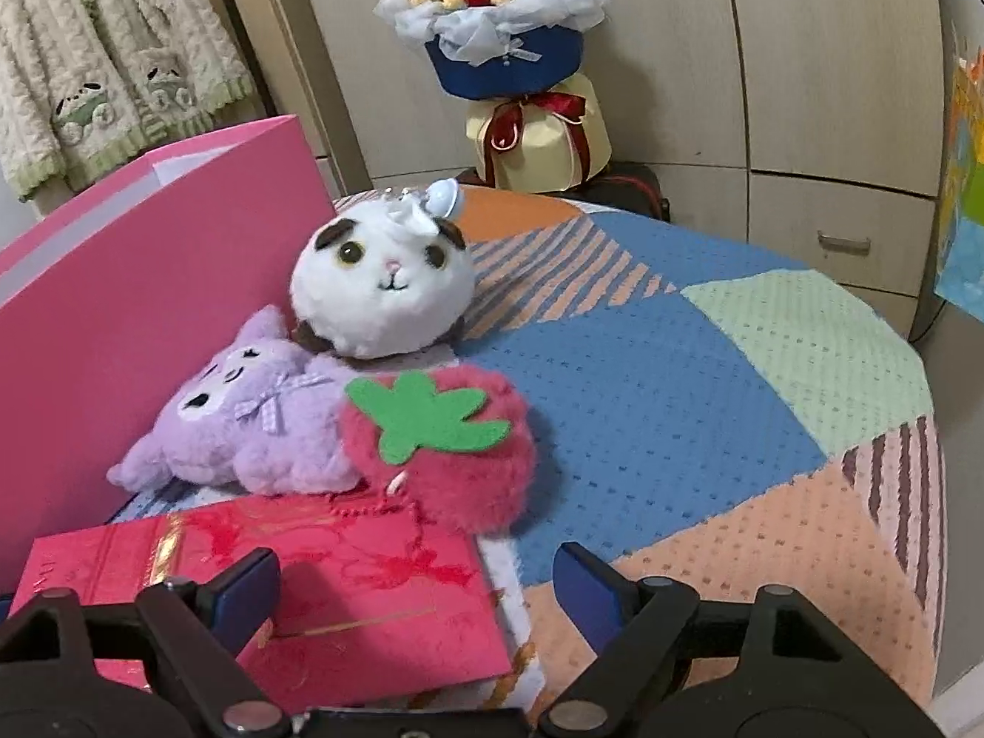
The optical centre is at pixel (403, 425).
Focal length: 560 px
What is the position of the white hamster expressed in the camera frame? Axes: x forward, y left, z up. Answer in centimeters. (20.1, 1.1, 5.7)
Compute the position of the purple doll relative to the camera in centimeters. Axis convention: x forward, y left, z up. (19.7, 6.2, 0.2)
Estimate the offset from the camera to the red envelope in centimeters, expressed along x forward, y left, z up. (15.4, 2.1, -4.8)
